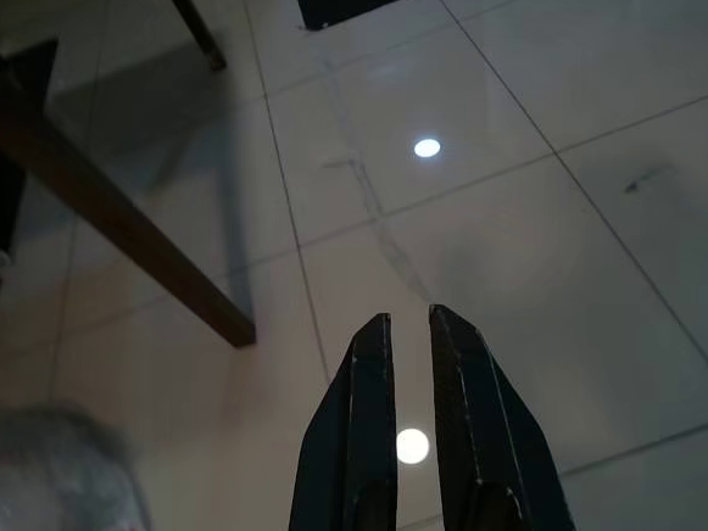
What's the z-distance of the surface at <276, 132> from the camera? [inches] 50.0
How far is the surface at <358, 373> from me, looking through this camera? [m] 0.083
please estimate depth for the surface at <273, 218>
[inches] 43.6
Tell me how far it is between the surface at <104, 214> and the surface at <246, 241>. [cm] 48.9
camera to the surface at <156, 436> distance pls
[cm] 90.5
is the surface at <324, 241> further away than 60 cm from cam Yes
